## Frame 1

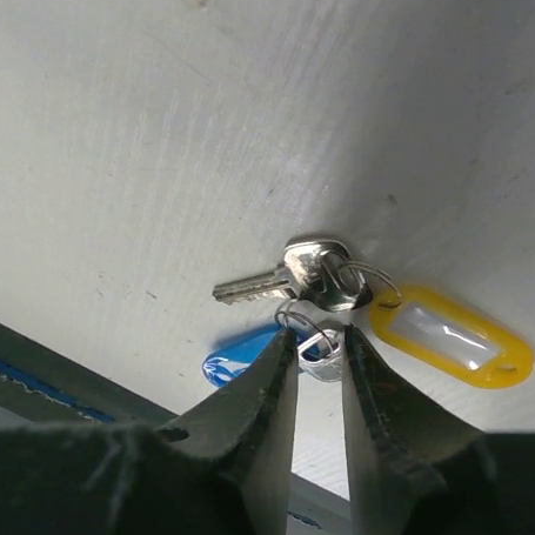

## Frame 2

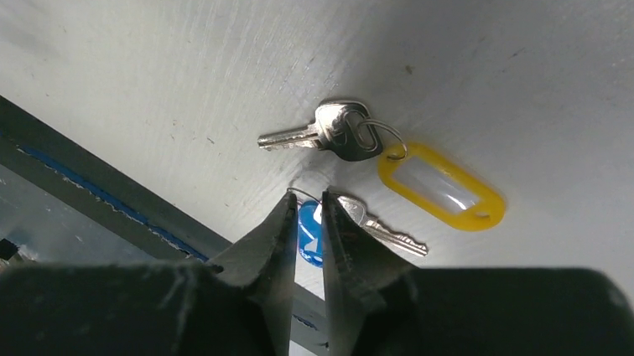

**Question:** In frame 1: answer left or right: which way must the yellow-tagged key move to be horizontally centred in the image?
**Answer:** Left.

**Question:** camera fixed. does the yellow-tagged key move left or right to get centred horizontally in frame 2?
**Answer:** Left.

